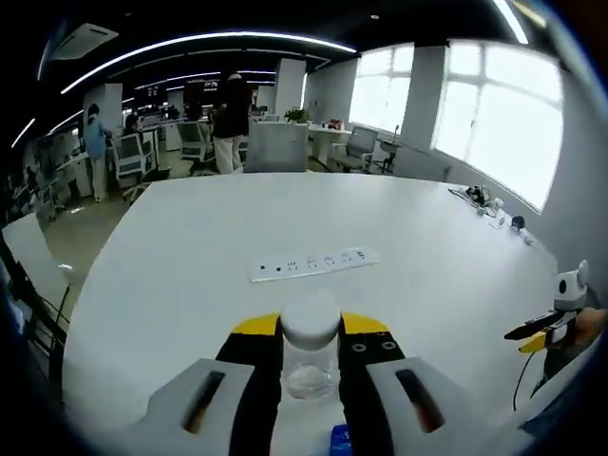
**Need depth of the white table seen at 190,285 from the camera. Reply in plain English.**
Somewhere near 32 centimetres.

**please estimate depth for the spot at 429,146
Reply in plain English.**
Estimated at 223 centimetres.

**Estimate how far from the lens the white power strip seen at 314,264 is. Reply in plain English.**
Roughly 42 centimetres from the viewpoint.

**State how much farther from the camera the spot at 299,102 is than the spot at 275,186. Reply in plain English.**
About 418 centimetres further away.

**What's the camera depth reading for the spot at 172,151? Reply in plain English.**
Depth: 397 centimetres.

